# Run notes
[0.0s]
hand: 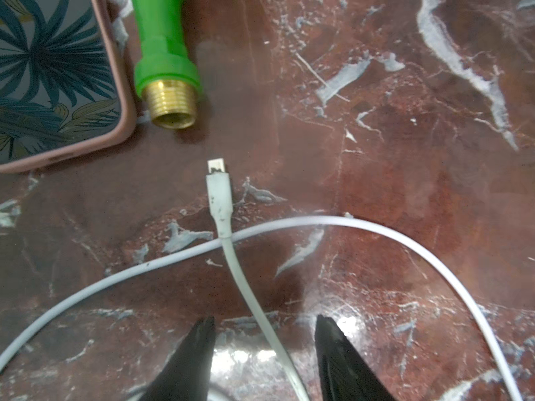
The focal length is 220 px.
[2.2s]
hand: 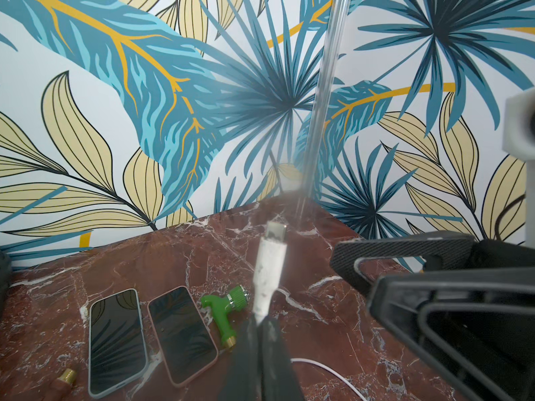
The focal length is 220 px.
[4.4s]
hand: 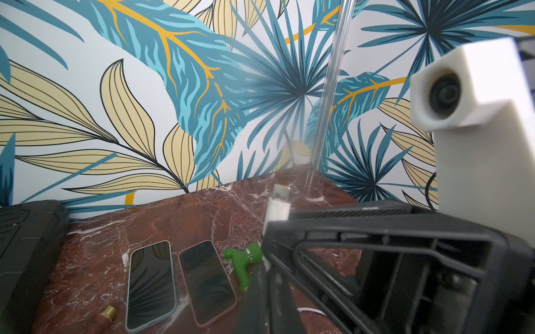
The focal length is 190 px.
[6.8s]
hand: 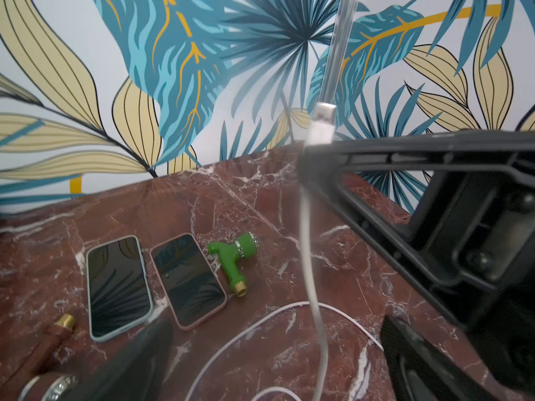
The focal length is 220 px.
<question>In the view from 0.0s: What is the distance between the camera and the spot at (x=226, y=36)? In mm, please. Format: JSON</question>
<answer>{"estimate_mm": 116}</answer>
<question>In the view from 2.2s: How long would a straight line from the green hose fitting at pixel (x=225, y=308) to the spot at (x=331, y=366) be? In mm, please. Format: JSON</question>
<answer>{"estimate_mm": 192}</answer>
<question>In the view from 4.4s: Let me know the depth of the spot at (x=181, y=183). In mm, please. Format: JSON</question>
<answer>{"estimate_mm": 580}</answer>
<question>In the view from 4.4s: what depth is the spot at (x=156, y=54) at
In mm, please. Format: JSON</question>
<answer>{"estimate_mm": 418}</answer>
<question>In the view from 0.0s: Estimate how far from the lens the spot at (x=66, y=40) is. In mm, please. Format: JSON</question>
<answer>{"estimate_mm": 107}</answer>
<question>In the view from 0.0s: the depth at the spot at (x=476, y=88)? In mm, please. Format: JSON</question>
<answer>{"estimate_mm": 123}</answer>
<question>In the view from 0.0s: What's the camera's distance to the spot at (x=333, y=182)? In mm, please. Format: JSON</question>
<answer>{"estimate_mm": 118}</answer>
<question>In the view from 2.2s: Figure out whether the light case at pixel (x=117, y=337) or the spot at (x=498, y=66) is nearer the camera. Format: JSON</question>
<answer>{"estimate": "light case at pixel (x=117, y=337)"}</answer>
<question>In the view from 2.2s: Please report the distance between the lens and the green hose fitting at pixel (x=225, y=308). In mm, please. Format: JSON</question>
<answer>{"estimate_mm": 397}</answer>
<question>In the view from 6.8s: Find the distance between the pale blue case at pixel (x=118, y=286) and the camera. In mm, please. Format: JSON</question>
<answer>{"estimate_mm": 342}</answer>
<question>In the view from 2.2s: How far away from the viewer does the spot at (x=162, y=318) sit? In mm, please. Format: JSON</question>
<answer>{"estimate_mm": 381}</answer>
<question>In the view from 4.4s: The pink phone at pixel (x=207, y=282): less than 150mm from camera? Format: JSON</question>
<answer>{"estimate": false}</answer>
